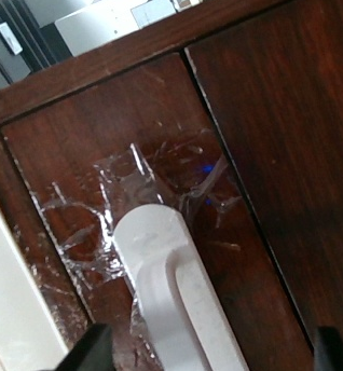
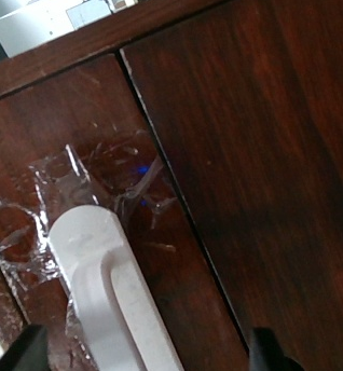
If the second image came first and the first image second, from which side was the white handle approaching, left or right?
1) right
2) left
2
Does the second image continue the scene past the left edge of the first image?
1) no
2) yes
1
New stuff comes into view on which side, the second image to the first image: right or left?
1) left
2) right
1
